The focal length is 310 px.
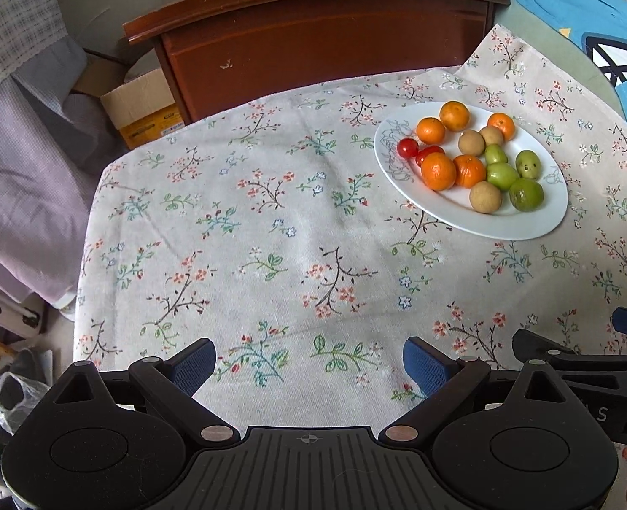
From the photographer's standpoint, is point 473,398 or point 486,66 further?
point 486,66

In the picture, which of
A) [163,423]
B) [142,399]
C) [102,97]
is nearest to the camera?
[163,423]

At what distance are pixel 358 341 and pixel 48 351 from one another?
30.67 inches

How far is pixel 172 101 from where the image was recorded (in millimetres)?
427

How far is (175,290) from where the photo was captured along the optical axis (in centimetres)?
23.2

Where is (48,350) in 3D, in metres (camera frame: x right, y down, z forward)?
(-0.649, 0.227, 0.540)

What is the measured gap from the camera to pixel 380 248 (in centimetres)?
23.5

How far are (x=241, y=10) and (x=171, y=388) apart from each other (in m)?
0.353

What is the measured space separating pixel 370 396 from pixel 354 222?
0.442 feet

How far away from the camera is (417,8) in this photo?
29.1 centimetres

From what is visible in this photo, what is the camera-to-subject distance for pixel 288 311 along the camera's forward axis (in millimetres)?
214

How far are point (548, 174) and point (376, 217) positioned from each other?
0.198 meters

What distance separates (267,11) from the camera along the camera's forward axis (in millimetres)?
266

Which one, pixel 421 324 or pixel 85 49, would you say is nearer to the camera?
pixel 421 324

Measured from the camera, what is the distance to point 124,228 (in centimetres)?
27.5

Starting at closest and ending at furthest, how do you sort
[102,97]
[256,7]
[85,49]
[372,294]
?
1. [372,294]
2. [256,7]
3. [102,97]
4. [85,49]

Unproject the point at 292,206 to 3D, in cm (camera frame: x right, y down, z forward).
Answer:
(-1.8, -4.1, 26.6)

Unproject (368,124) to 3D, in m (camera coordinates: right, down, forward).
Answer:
(0.061, -0.144, 0.324)

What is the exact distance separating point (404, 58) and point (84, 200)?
536 mm

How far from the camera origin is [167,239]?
26.2 cm

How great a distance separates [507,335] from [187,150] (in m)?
0.364

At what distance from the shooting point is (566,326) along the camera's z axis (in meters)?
0.177
